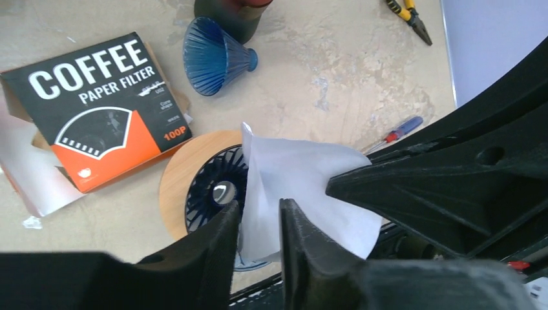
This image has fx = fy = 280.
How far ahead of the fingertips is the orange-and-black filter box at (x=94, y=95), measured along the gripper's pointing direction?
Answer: Around 163mm forward.
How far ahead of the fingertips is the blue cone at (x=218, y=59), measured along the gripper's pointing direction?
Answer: Around 280mm forward.
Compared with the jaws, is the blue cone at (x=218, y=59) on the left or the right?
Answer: Should be left.
